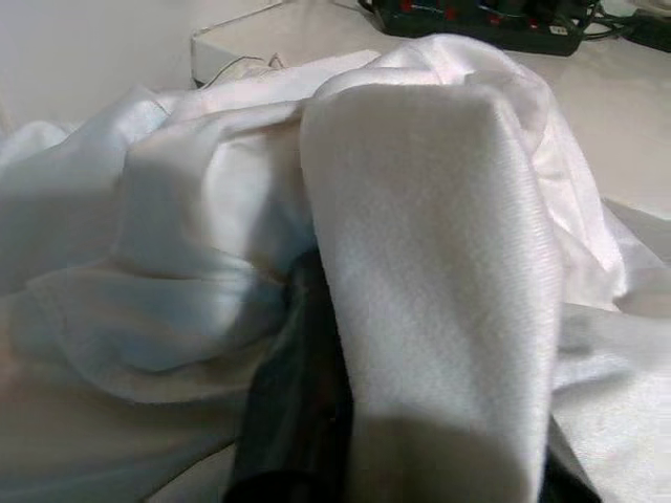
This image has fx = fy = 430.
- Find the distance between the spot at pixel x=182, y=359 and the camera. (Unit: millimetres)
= 83
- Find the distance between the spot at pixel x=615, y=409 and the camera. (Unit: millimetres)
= 83
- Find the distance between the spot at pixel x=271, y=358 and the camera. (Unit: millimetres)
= 61
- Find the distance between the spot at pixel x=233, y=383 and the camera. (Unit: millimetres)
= 83
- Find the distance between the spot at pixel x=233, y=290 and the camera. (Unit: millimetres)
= 86
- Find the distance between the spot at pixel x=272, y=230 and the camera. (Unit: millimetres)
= 90
